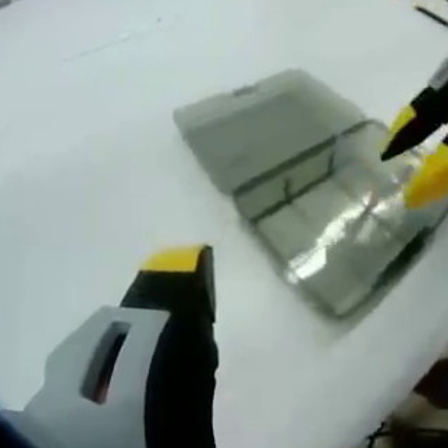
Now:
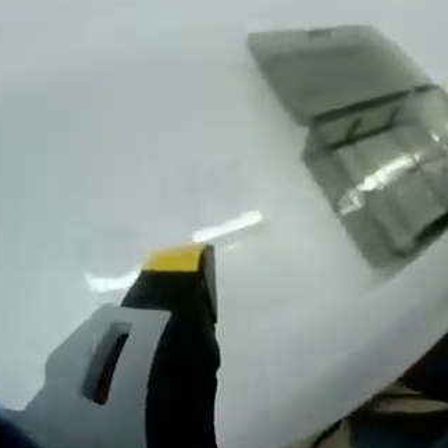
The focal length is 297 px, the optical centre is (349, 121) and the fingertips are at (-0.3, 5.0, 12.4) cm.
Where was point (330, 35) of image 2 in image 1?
[257, 90]
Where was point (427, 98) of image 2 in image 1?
[365, 133]
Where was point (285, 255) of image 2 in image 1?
[240, 330]
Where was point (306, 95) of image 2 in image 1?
[236, 162]
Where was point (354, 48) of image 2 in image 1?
[282, 97]
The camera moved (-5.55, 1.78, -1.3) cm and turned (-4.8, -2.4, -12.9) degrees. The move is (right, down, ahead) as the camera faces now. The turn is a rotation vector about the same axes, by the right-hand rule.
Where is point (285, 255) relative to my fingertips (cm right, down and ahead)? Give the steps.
Match in image 1: (240, 330)
Lens distortion: too large to triangulate
Estimated depth: about 18.8 cm
Right of the camera: about -4.5 cm
Down from the camera: about 9.3 cm
Offset = (right, down, depth) - fingertips = (-4.5, 9.3, 18.8) - (-0.3, 5.0, 12.4) = (-4.2, 4.3, 6.4) cm
If I closed now, would that point be between the fingertips? no
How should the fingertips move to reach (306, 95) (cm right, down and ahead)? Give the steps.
Match in image 1: (236, 162)
Lens distortion: too large to triangulate
Estimated depth: about 25.2 cm
Right of the camera = (x - centre x) * depth / focal length = (306 - 349) * 25.2 / 297 = -3.6 cm
Down from the camera = (y - centre y) * depth / focal length = (95 - 121) * 25.2 / 297 = -2.2 cm
Offset = (right, down, depth) - fingertips = (-3.6, -2.2, 25.2) - (-0.3, 5.0, 12.4) = (-3.3, -7.2, 12.8) cm
If I closed now, would that point be between the fingertips? no
